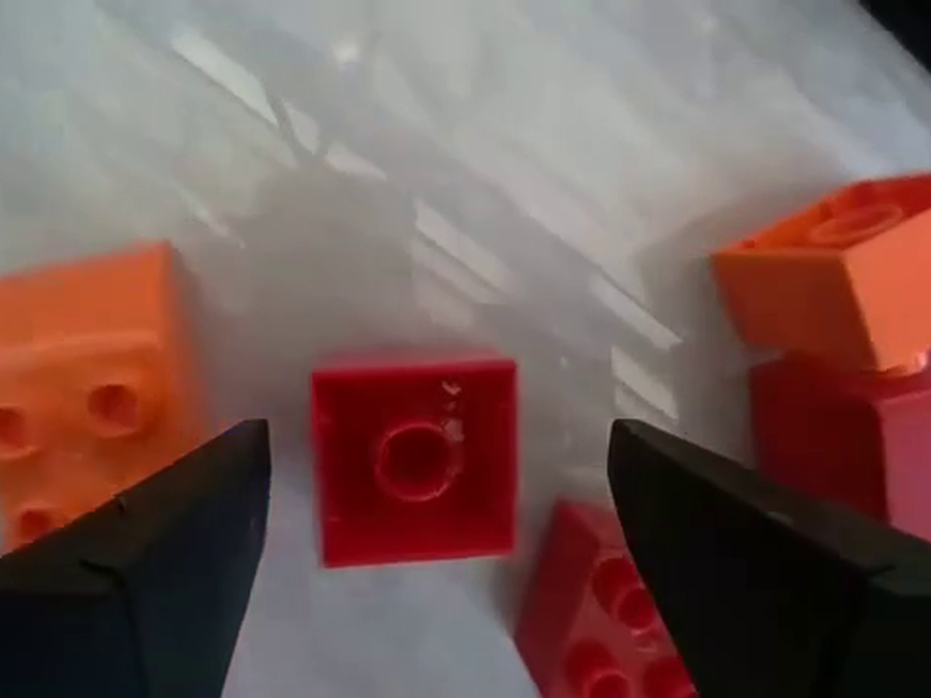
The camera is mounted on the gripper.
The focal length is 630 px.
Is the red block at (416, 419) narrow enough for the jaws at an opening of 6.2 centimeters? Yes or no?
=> yes
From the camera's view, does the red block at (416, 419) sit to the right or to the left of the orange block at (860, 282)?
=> left
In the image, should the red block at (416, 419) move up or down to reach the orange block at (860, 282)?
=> up
